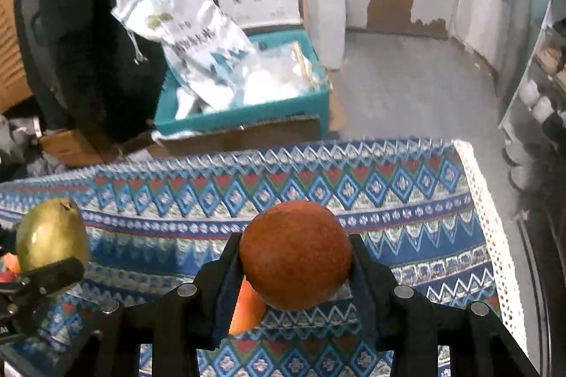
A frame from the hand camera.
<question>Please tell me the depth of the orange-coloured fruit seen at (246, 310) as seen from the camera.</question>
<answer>22.0 centimeters</answer>
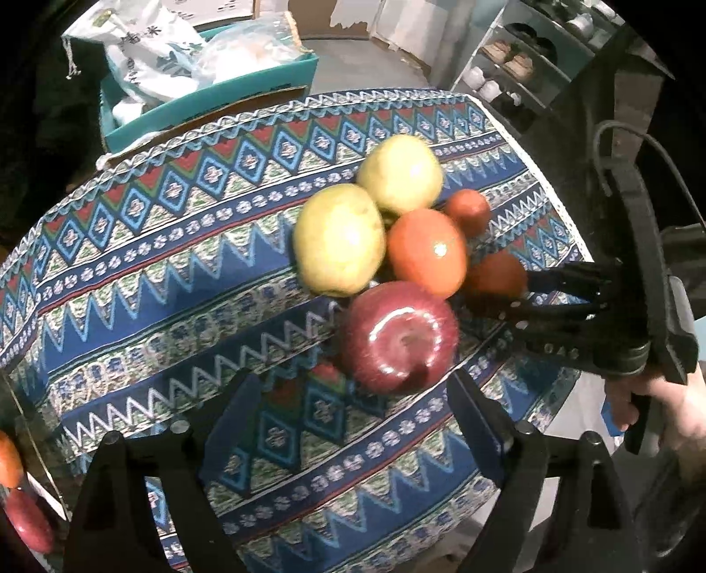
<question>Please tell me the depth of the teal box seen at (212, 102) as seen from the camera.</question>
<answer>26.7 centimeters</answer>
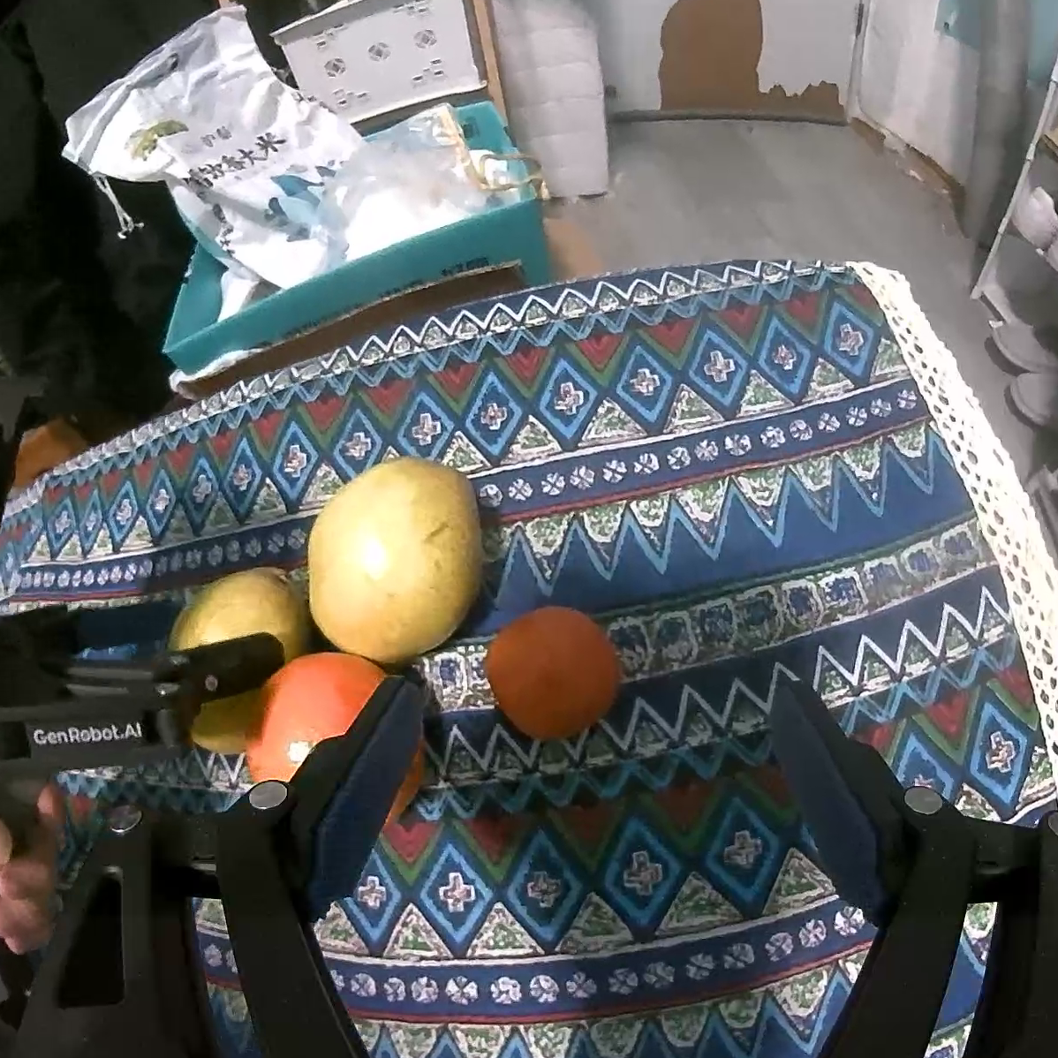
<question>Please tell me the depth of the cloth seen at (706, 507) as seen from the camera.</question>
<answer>22.6 centimeters</answer>
